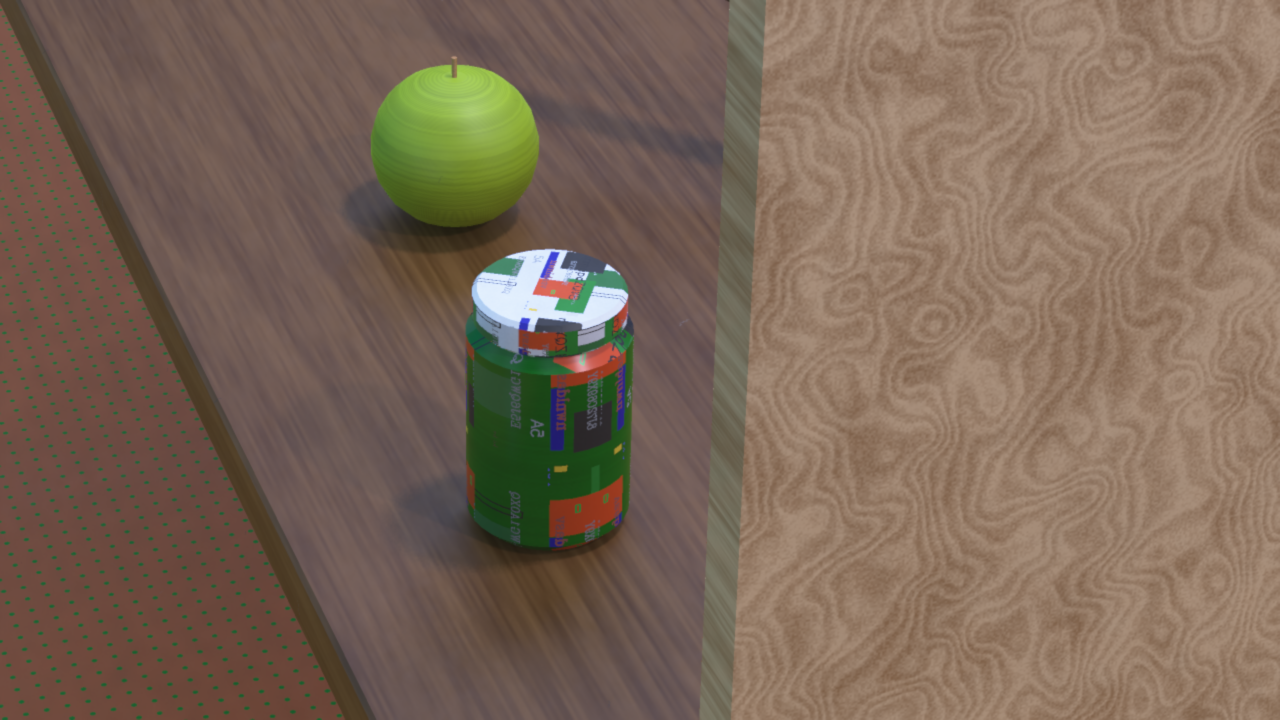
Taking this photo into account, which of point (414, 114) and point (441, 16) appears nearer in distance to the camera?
point (414, 114)

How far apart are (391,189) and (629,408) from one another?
25.9cm

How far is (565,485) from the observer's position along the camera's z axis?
1.328 m

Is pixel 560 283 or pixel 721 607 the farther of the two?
pixel 560 283

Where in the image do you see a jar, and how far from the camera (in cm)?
(549, 399), 130.4 cm

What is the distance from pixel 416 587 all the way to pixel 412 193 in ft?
0.888

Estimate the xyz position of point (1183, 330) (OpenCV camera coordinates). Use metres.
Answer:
(0.134, -0.007, 0.810)

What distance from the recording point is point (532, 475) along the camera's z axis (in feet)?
4.346

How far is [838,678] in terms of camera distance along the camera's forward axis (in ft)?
2.718

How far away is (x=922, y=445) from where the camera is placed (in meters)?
0.798

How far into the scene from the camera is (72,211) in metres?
2.849

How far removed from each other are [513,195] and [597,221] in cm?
5.0

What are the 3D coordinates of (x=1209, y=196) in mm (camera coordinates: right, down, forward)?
(137, -39, 790)

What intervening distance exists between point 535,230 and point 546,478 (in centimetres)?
27.0

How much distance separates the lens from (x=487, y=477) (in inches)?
52.64

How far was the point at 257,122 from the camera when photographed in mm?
1656

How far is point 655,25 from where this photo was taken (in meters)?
1.757

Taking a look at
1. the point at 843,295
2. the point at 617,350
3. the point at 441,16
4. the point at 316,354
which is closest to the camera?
the point at 843,295
